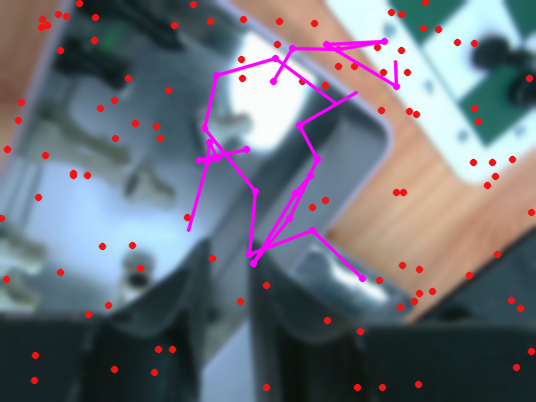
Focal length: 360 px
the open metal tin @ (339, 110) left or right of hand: right
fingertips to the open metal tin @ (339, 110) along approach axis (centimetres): 6.5
